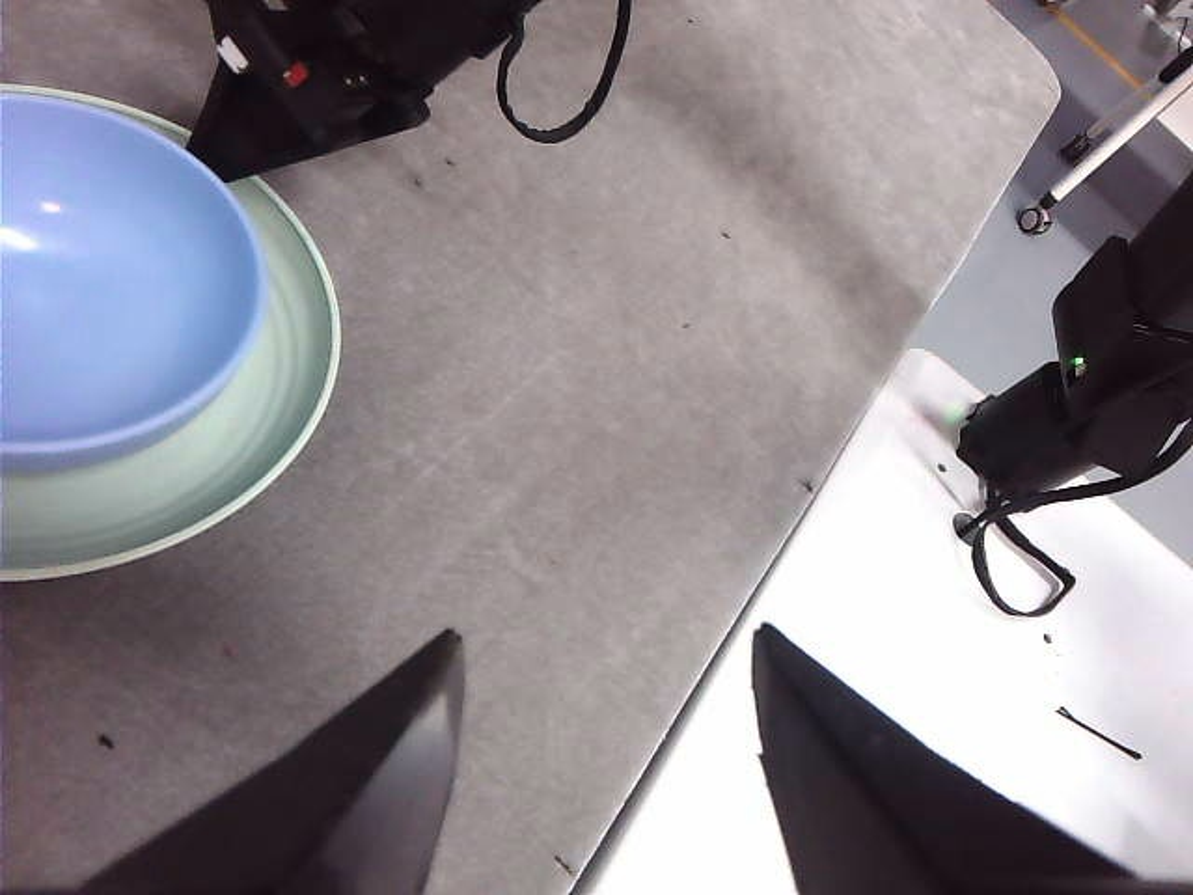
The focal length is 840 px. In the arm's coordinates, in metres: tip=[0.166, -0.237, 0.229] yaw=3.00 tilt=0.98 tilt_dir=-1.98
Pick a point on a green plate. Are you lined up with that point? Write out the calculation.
Green plate: at (118, 511)
Going straight down, the gripper lands at: (393, 850)
Error right in the image ≈ -0.107 m
Error up in the image ≈ 0.097 m
Image right, in the arm's axes = (cos(yaw), sin(yaw)) = (cos(3.00), sin(3.00)) = (-0.990, 0.141)
Image up, in the arm's axes = (-sin(yaw), cos(yaw)) = (-0.141, -0.990)
Move = error right · image right + error up · image up = -0.107 · (-0.990, 0.141) + 0.097 · (-0.141, -0.990) = (0.092, -0.111) m
New position = tip + move = (0.166, -0.237) + (0.092, -0.111) = (0.258, -0.348) m
Distance to move = √(0.092² + (-0.111)²) = 0.144 m
Lined up (within 0.02 m)? 0.144 ≥ 0.02, so no
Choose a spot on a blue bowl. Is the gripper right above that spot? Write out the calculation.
Blue bowl: at (131, 256)
Going straight down, the gripper lands at: (393, 850)
Error right in the image ≈ -0.129 m
Error up in the image ≈ 0.198 m
Image right, in the arm's axes = (cos(yaw), sin(yaw)) = (cos(3.00), sin(3.00)) = (-0.990, 0.141)
Image up, in the arm's axes = (-sin(yaw), cos(yaw)) = (-0.141, -0.990)
Move = error right · image right + error up · image up = -0.129 · (-0.990, 0.141) + 0.198 · (-0.141, -0.990) = (0.100, -0.214) m
New position = tip + move = (0.166, -0.237) + (0.100, -0.214) = (0.266, -0.451) m
Distance to move = √(0.100² + (-0.214)²) = 0.236 m
Lined up (within 0.02 m)? 0.236 ≥ 0.02, so no
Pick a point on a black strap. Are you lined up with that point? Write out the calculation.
Black strap: at (528, 131)
Going straight down, the gripper lands at: (393, 850)
Error right in the image ≈ 0.021 m
Error up in the image ≈ 0.340 m
Image right, in the arm's axes = (cos(yaw), sin(yaw)) = (cos(3.00), sin(3.00)) = (-0.990, 0.141)
Image up, in the arm's axes = (-sin(yaw), cos(yaw)) = (-0.141, -0.990)
Move = error right · image right + error up · image up = 0.021 · (-0.990, 0.141) + 0.340 · (-0.141, -0.990) = (-0.069, -0.334) m
New position = tip + move = (0.166, -0.237) + (-0.069, -0.334) = (0.097, -0.571) m
Distance to move = √((-0.069)² + (-0.334)²) = 0.341 m
Lined up (within 0.02 m)? 0.341 ≥ 0.02, so no
